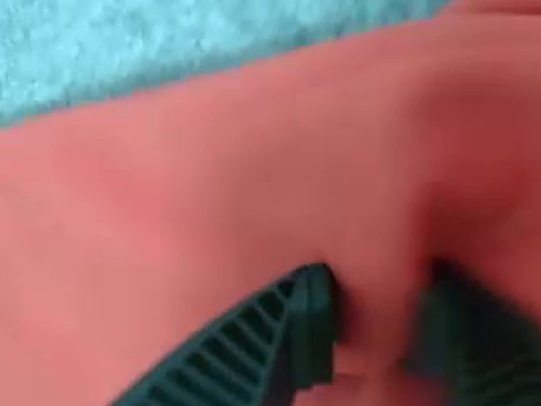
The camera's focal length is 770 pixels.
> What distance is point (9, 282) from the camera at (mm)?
152
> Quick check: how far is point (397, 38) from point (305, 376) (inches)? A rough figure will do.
2
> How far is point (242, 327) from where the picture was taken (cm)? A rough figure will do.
11
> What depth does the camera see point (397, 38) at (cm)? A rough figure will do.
12
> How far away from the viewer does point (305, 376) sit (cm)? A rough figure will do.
12
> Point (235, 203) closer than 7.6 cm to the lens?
no
